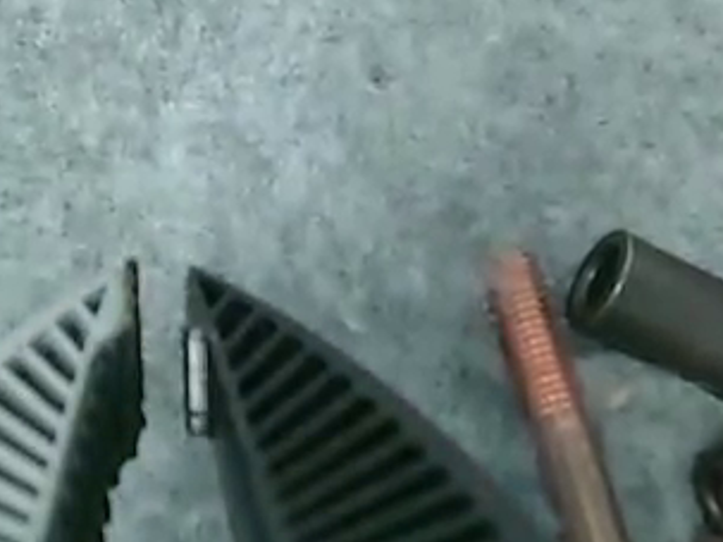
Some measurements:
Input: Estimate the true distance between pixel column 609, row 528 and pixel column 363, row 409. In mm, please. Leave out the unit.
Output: 72
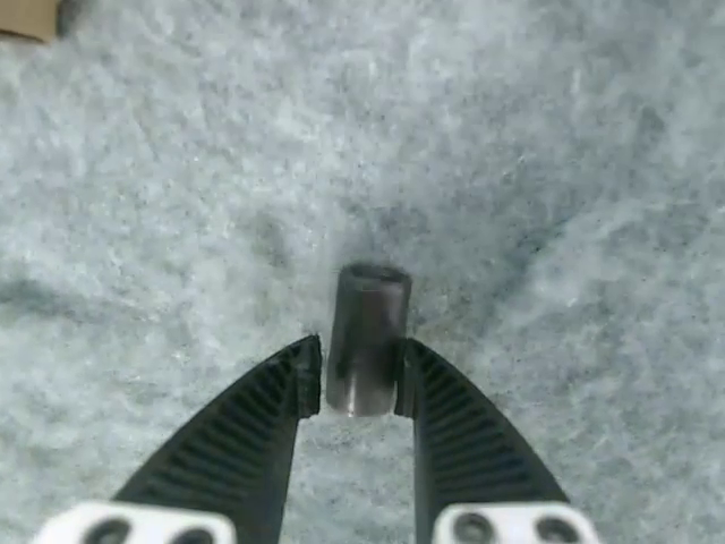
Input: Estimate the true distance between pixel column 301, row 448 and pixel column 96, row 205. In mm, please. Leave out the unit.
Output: 85
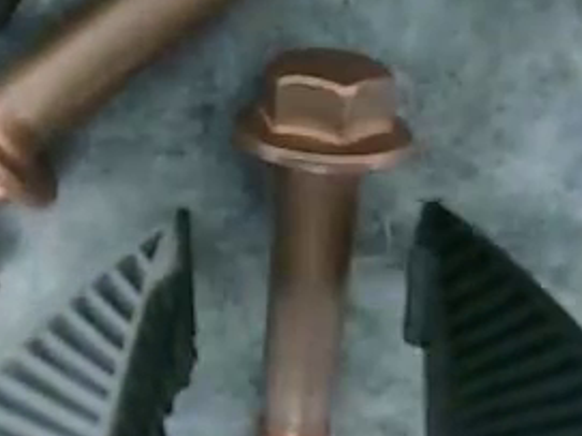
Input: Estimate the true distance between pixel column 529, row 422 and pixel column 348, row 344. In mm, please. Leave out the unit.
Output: 44
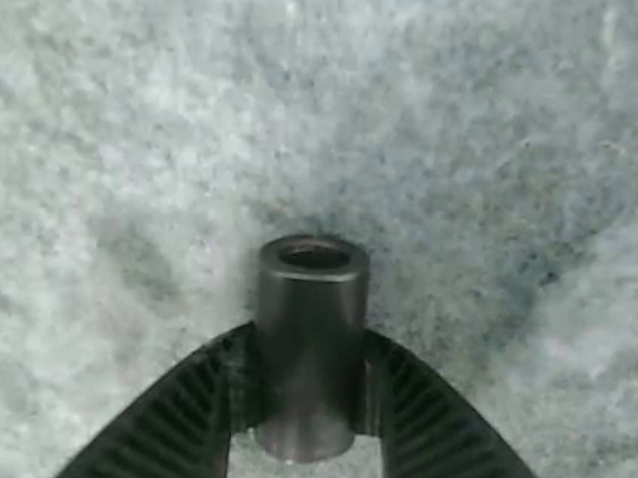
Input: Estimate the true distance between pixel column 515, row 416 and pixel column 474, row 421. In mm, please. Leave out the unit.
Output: 31
